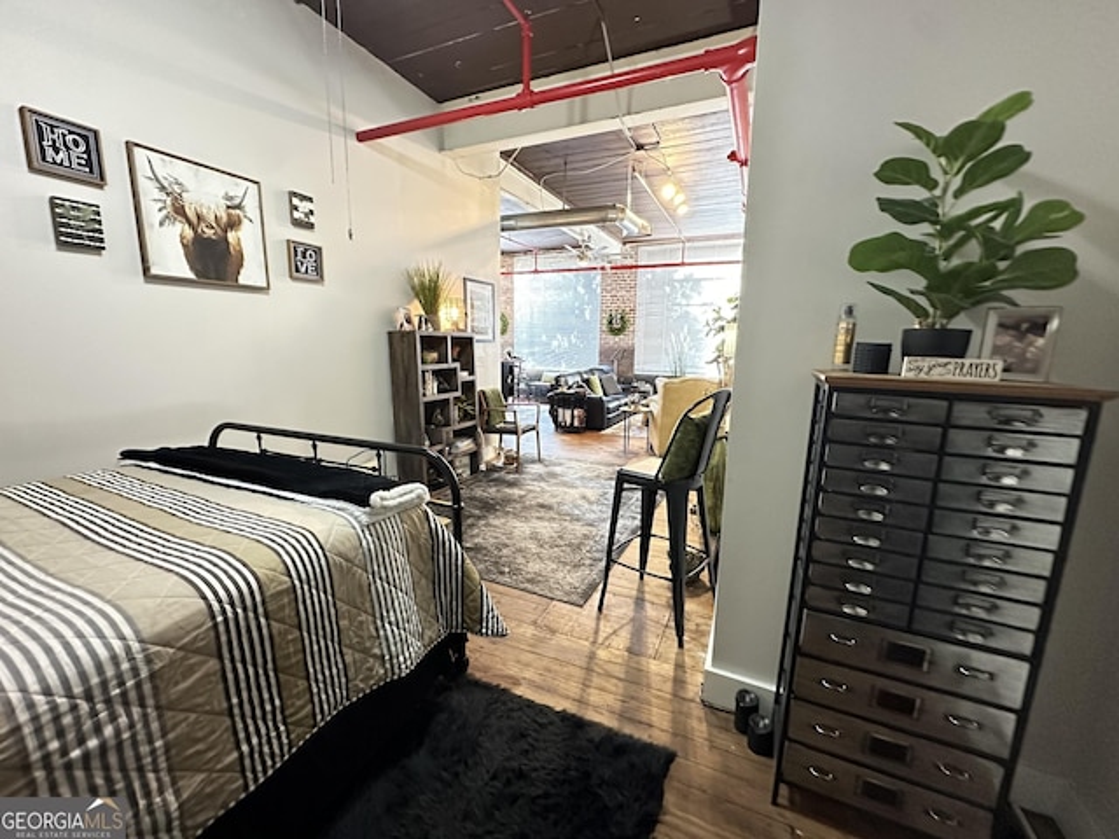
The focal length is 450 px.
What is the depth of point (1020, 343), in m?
1.033
